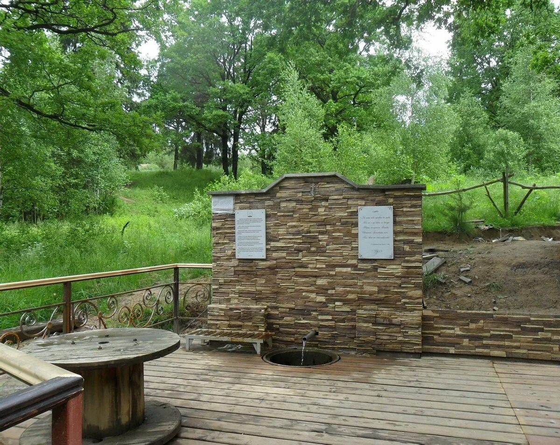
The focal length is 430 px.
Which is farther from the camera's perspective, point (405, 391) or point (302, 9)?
point (302, 9)

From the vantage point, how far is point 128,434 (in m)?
2.94

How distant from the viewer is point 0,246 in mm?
10047

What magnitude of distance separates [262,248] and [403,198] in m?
1.90

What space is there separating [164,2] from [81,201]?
5.90m

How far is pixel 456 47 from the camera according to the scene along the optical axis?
841 cm

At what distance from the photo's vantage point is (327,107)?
21.4 metres

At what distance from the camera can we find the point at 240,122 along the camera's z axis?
25.3 meters

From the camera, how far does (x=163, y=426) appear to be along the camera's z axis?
3.02 m

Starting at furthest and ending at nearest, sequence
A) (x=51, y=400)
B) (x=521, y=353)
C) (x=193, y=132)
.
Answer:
(x=193, y=132)
(x=521, y=353)
(x=51, y=400)

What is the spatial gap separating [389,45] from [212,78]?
61.1 ft

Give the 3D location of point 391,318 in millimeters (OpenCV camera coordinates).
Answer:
(1323, 1145, 5055)

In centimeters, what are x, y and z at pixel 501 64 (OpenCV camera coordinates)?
(1441, -1029, 2761)

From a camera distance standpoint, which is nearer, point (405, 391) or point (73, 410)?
point (73, 410)

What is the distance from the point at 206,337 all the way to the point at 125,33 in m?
7.73

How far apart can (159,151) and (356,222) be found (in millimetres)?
7510

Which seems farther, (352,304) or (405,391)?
(352,304)

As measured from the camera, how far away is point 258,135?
23.4 meters

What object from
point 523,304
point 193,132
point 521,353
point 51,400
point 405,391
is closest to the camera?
point 51,400

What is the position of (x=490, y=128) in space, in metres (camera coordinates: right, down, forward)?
(12.20, -5.48, 24.67)

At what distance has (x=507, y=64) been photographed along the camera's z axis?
2583 cm

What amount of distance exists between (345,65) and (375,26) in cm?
1539

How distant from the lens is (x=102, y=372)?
2.86 meters
